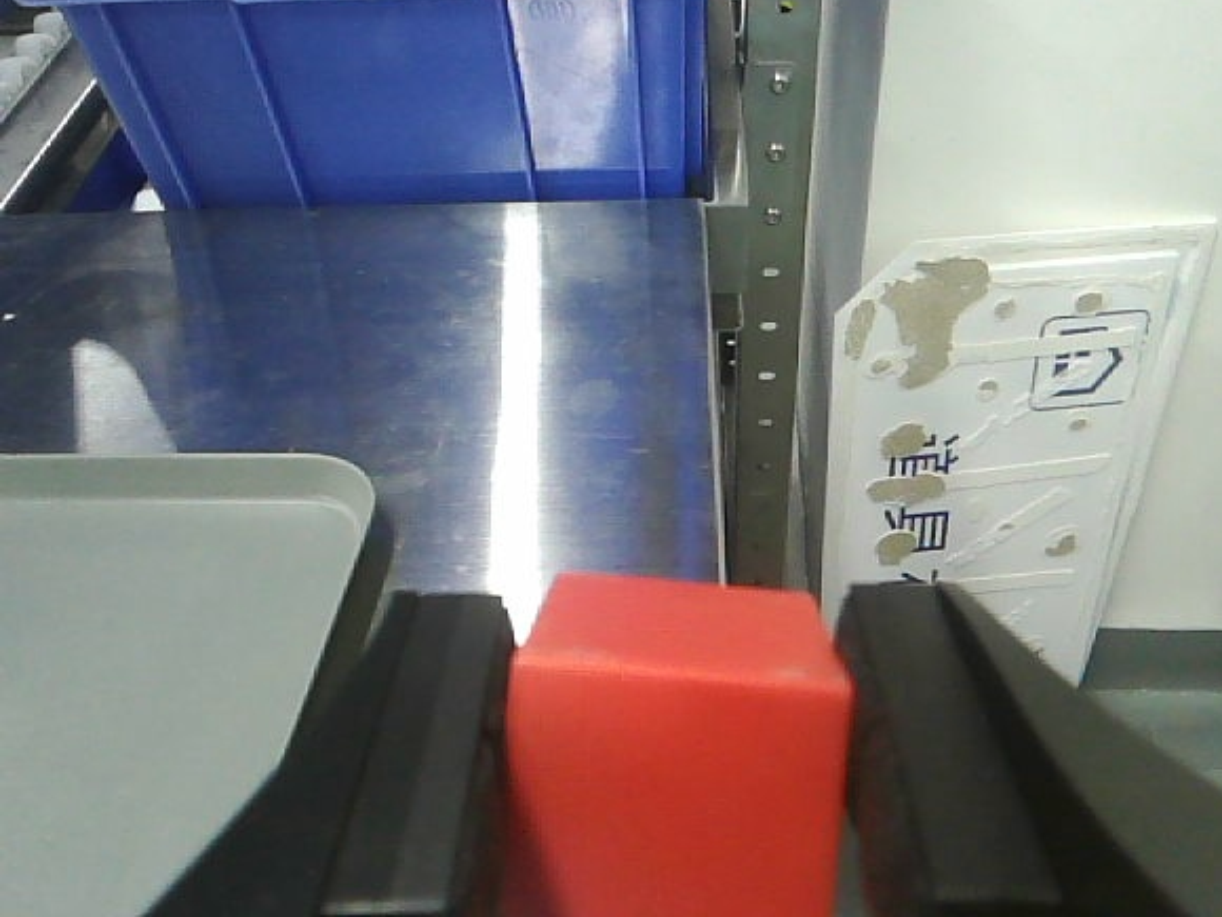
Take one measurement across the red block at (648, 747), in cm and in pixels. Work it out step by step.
Physical span ~ 3.1 cm
Endpoints: (507, 743), (846, 754)
Apparent span = sqrt((846 - 507)**2 + (754 - 743)**2) = 339 px
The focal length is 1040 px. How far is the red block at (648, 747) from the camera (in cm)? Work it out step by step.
Depth = focal length * physical span / apparent span = 1040 * 3.1 / 339 = 9.5 cm
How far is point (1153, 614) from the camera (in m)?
1.18
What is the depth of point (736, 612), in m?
0.11
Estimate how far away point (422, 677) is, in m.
0.09
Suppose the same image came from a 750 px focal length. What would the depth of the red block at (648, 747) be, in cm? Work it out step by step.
Depth = focal length * physical span / apparent span = 750 * 3.1 / 339 = 6.9 cm
